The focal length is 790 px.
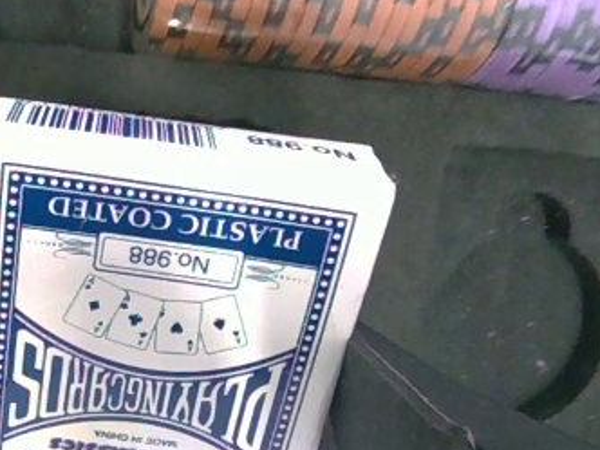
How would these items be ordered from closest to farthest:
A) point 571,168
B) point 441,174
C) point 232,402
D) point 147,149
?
1. point 147,149
2. point 232,402
3. point 441,174
4. point 571,168

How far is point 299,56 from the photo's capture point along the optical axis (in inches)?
6.22

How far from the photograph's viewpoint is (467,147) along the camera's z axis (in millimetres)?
189

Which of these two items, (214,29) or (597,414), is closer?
(214,29)

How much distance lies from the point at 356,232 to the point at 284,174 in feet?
0.050

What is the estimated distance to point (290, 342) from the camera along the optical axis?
0.431 ft

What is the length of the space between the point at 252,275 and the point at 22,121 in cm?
4.3

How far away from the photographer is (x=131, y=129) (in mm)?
117

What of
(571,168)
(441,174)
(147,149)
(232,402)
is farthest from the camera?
(571,168)

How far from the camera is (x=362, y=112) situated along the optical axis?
17.0cm

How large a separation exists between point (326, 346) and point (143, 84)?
64 millimetres

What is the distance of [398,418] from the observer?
0.102 meters

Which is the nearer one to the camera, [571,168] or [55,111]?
[55,111]

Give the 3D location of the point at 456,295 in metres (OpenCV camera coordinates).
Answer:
(0.038, 0.018, 0.210)

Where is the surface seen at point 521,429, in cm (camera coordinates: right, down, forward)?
(2.4, 2.3, 9.3)

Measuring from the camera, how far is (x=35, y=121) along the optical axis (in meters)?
0.112

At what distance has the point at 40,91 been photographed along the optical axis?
148mm

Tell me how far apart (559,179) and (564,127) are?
2.0cm

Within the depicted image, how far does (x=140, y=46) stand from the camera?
15.5 centimetres

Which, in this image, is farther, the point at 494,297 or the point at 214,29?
the point at 494,297

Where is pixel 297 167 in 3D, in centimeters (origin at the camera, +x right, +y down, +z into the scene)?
(-0.1, -0.9, 12.1)

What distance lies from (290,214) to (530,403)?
0.419ft

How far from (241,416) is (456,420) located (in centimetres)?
5.0
